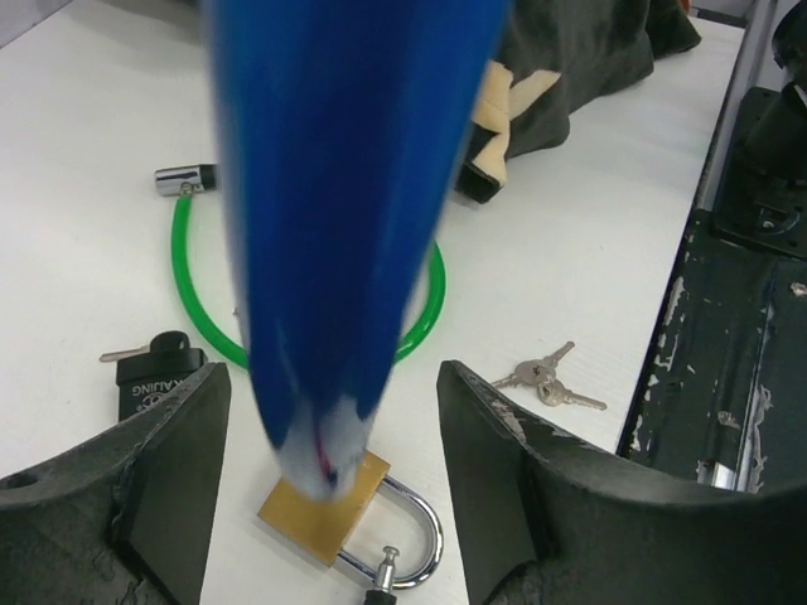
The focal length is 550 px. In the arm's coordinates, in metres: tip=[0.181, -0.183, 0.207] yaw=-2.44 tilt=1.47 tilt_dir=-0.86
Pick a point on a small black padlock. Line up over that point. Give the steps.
Small black padlock: at (153, 371)
Going straight down, the gripper lands at: (354, 520)
Error right in the image ≈ -0.125 m
Error up in the image ≈ 0.089 m
Image right, in the arm's axes = (cos(yaw), sin(yaw)) = (cos(-2.44), sin(-2.44)) = (-0.764, -0.645)
Image up, in the arm's axes = (-sin(yaw), cos(yaw)) = (0.645, -0.764)
Move = error right · image right + error up · image up = -0.125 · (-0.764, -0.645) + 0.089 · (0.645, -0.764) = (0.153, 0.013) m
Goal = tip + move = (0.181, -0.183) + (0.153, 0.013) = (0.334, -0.170) m
Distance to move = √(0.153² + 0.013²) = 0.154 m
Already lined up (within 0.02 m)? 0.154 ≥ 0.02, so no
